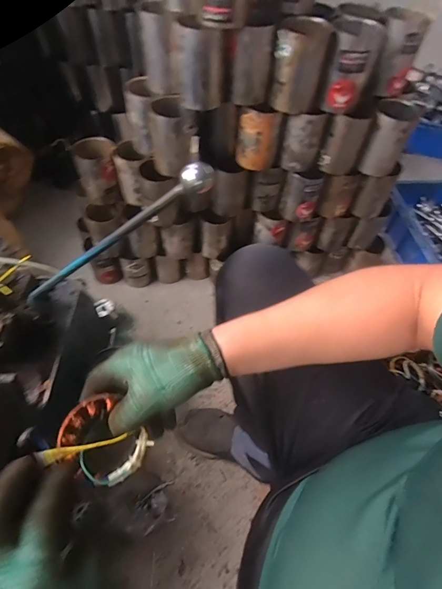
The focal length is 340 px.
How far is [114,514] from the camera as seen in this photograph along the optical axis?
689 millimetres

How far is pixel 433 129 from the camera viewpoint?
57.41 inches

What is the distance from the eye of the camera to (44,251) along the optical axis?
3.632 feet

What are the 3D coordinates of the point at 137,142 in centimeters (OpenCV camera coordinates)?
(-19.4, -35.2, 79.5)

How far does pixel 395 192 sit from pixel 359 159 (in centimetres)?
48.3

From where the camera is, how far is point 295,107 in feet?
2.259

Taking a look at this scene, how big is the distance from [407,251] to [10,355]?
1.139m

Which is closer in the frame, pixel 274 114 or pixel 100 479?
pixel 100 479

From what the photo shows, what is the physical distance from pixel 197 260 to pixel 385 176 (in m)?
0.530

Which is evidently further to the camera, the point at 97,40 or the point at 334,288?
the point at 97,40

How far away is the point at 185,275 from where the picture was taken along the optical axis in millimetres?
1066

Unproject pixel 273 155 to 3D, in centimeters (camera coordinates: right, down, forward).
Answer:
(12.0, -31.6, 77.8)

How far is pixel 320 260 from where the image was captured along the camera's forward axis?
106.6cm

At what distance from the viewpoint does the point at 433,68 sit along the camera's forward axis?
4.973ft

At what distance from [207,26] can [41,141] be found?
847 millimetres

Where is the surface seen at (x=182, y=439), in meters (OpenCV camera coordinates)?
(-0.089, 0.333, 0.787)

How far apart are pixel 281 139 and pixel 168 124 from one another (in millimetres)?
242

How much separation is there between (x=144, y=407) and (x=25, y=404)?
12.83 inches

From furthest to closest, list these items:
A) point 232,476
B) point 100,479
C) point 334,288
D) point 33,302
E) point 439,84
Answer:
point 439,84
point 232,476
point 33,302
point 334,288
point 100,479

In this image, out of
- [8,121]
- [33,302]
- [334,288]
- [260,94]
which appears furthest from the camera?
[8,121]

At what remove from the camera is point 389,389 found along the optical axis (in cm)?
49.3

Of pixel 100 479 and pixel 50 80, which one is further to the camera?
pixel 50 80

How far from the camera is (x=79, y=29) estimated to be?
3.712 ft
